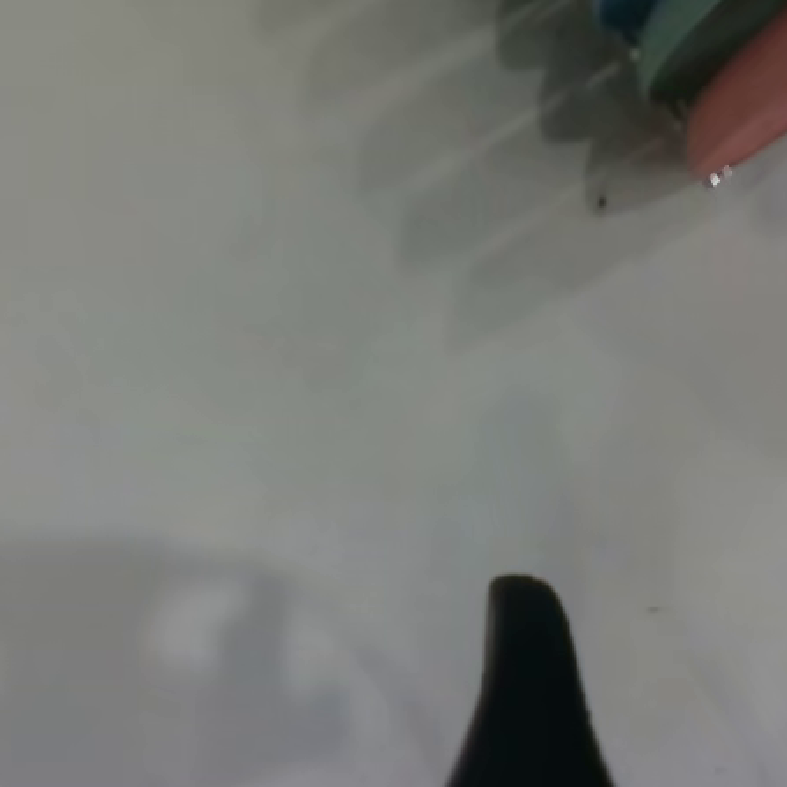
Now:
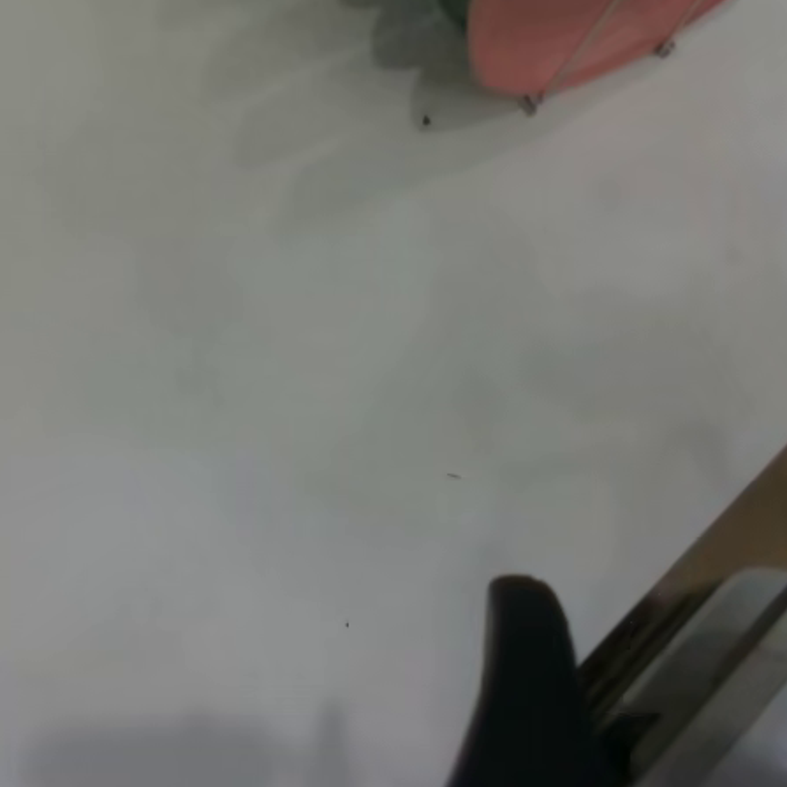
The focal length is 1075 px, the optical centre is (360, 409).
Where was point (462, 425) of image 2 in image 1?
[658, 550]
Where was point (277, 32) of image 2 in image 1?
[436, 105]
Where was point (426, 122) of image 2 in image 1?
[602, 203]
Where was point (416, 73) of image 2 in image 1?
[588, 145]
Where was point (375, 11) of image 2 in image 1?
[540, 72]
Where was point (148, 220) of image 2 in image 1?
[315, 342]
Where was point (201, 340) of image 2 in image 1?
[382, 477]
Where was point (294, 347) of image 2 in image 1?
[480, 477]
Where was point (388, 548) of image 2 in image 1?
[592, 695]
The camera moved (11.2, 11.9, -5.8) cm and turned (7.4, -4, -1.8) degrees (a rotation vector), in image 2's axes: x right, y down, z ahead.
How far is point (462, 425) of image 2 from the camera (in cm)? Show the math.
In image 1: (658, 550)
Lens distortion: small
Corrected for the turn = (658, 550) rotated by (-7.4, 4, 1.8) degrees = (743, 711)
Shift in y = 711 - 425 = 286 px
Pixels from centre = 711 - 409 = 302 px
Depth = (focal length * move down - pixels from centre * move ahead) / shift = (1075 * 11.9 - 302 * (-5.8)) / 286 = (12792.5 - (-1751.6)) / 286 = 14544.1 / 286 = 50.9 cm
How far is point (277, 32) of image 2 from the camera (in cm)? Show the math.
In image 1: (436, 105)
Lens distortion: small
Corrected for the turn = (436, 105) rotated by (-7.4, 4, 1.8) degrees = (516, 252)
Shift in x = 516 - 277 = 239 px
Pixels from centre = 516 - 360 = 156 px
Depth = (focal length * move right - pixels from centre * move ahead) / shift = (1075 * 11.2 - 156 * (-5.8)) / 239 = (12040 - (-904.8)) / 239 = 12944.8 / 239 = 54.2 cm
